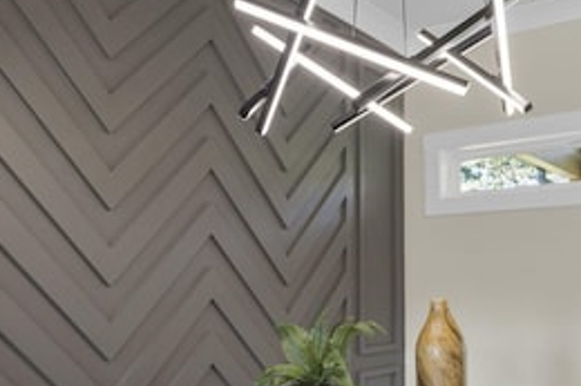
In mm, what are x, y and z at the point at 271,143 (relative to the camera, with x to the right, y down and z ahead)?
(-71, -207, 3179)

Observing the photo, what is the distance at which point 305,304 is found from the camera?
3249mm

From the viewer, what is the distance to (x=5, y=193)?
2.20 m

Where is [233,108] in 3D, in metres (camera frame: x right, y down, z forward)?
(-0.22, -0.34, 2.99)

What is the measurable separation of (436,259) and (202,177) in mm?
1683

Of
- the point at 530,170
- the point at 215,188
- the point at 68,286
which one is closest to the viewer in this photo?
the point at 68,286

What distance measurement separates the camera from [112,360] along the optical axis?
2.38 metres

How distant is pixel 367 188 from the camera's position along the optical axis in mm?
3796

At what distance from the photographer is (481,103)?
12.5ft

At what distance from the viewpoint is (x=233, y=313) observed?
2849 mm

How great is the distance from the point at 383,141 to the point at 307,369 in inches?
99.9

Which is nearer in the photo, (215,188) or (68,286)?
(68,286)

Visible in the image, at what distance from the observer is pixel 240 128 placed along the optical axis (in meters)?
3.00

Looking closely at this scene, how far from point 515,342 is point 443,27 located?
6.06ft

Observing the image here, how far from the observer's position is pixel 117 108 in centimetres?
253

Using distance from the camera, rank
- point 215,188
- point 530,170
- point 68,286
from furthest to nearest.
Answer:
point 530,170 > point 215,188 > point 68,286

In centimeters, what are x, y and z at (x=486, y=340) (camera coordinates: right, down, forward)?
(111, 83, 358)

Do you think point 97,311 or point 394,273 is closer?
point 97,311

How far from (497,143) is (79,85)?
2.27m

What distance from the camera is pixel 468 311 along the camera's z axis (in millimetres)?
3688

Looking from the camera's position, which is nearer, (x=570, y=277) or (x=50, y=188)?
(x=50, y=188)

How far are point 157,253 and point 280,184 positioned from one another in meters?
0.80

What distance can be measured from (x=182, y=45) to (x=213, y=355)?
123 centimetres
